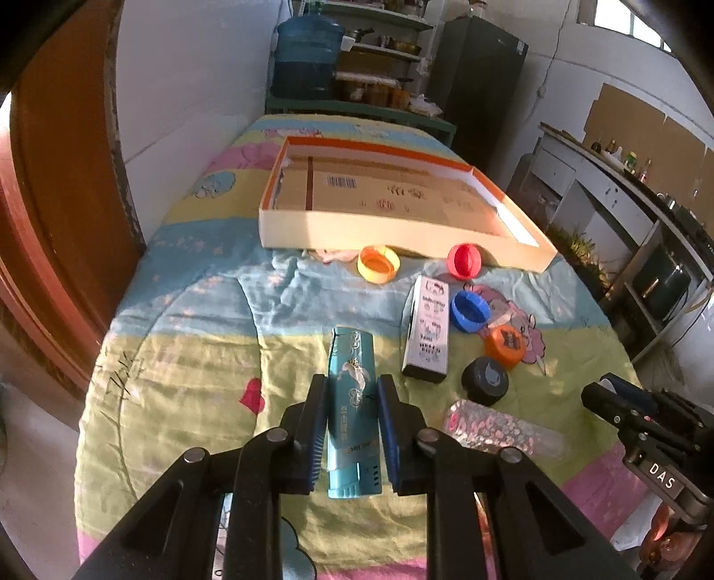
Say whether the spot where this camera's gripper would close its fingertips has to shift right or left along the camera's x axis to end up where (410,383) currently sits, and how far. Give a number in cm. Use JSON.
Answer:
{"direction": "right", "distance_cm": 3.2}

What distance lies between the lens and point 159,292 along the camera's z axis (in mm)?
155

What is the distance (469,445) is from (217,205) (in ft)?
0.924

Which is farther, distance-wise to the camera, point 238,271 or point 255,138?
point 255,138

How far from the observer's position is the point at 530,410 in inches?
5.70

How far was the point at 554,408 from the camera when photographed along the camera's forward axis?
147 mm

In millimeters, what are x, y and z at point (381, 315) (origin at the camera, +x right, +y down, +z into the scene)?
(18, 2, 176)

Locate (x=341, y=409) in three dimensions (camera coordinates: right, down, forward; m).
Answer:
(-0.005, 0.040, 0.106)

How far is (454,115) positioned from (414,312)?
7.149ft

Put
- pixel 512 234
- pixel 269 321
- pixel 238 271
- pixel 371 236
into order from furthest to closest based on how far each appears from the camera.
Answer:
pixel 512 234, pixel 371 236, pixel 238 271, pixel 269 321

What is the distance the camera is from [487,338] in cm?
17.7

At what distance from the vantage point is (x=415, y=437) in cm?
7.5

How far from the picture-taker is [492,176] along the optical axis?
6.666ft

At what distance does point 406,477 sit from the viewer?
0.061 meters

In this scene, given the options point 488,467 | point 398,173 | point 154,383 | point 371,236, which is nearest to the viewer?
point 488,467

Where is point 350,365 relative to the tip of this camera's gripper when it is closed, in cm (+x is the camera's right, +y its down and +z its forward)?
(-0.1, -1.1, -1.2)

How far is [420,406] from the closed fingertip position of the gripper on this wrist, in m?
0.041

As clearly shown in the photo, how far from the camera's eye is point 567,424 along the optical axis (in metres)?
0.139

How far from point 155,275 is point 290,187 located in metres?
0.161

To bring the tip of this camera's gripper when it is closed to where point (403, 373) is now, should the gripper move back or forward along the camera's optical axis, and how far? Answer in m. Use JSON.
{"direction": "forward", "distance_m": 0.020}

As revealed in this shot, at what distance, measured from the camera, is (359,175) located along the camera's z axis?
31.7cm

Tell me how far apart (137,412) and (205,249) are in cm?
13.2

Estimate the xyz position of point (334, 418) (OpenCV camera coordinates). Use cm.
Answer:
(-0.8, 4.3, 10.5)

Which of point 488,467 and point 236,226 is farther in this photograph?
point 236,226

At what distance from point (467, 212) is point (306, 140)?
0.237 meters

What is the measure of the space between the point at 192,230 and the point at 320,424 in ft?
0.666
